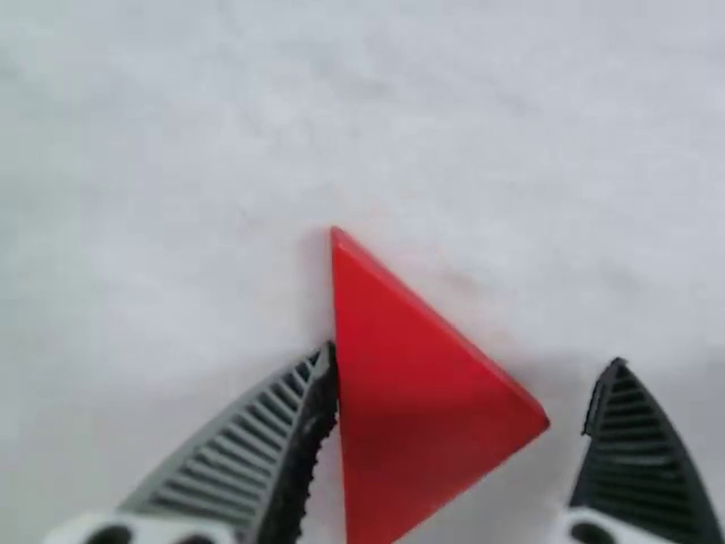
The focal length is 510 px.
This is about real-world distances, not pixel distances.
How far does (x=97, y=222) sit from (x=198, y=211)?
2.0 centimetres

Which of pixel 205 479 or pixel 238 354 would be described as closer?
pixel 205 479

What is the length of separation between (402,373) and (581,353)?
0.141ft

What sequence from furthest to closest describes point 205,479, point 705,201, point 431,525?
point 431,525 → point 705,201 → point 205,479

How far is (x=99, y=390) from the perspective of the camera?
12.0cm

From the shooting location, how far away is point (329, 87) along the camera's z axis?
0.10 metres

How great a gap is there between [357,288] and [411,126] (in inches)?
1.38

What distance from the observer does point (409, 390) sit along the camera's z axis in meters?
0.12

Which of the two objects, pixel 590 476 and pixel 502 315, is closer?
pixel 590 476

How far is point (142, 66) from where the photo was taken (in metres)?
0.09

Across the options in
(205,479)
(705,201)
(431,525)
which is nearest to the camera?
(205,479)

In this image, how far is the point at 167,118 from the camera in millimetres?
98

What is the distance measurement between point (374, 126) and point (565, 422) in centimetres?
8.8

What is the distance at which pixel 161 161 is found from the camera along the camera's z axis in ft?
0.33

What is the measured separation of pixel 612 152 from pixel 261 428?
86 mm

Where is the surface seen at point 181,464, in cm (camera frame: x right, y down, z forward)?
(-3.1, 3.3, 8.7)

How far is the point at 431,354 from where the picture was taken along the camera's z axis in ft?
0.37

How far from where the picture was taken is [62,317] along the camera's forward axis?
112 millimetres

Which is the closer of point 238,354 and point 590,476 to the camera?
point 590,476

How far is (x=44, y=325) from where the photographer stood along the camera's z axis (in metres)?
0.11

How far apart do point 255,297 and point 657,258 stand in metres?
0.09

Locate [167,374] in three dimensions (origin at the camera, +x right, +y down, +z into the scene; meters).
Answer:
(-0.045, 0.024, 0.119)

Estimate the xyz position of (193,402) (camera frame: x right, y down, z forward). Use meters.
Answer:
(-0.040, 0.031, 0.122)
